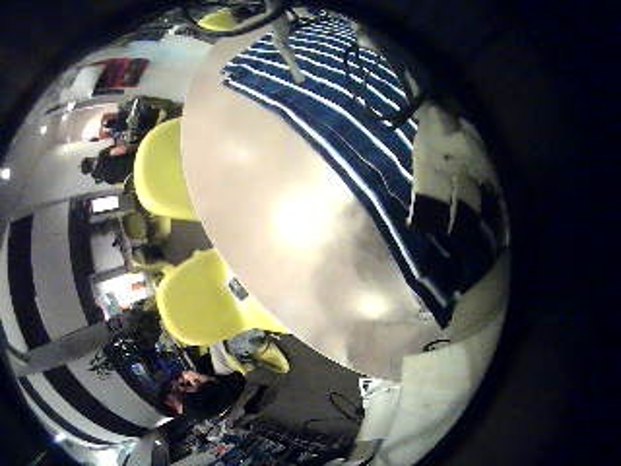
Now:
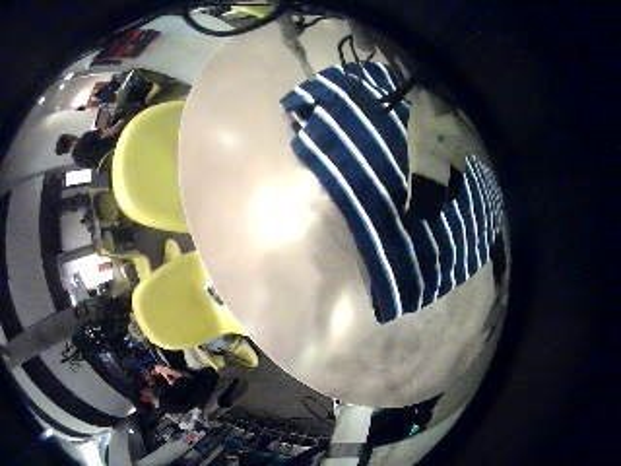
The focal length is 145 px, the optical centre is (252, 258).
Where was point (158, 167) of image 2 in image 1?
[171, 171]
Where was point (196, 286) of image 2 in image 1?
[218, 283]
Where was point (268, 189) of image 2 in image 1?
[236, 145]
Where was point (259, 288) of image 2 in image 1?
[242, 228]
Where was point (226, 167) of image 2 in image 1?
[210, 146]
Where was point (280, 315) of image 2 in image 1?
[264, 250]
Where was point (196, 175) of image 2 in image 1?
[194, 160]
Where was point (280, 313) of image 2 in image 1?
[263, 247]
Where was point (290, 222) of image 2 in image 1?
[252, 160]
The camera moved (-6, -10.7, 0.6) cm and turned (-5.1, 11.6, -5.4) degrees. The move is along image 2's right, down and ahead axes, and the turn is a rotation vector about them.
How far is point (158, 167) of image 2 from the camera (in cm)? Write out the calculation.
Same point in image 1: (171, 171)
Lens distortion: too large to triangulate
Estimated depth ≈ 31.1 cm
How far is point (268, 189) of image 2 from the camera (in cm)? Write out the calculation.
Same point in image 1: (236, 145)
Lens distortion: too large to triangulate
Estimated depth ≈ 15.1 cm
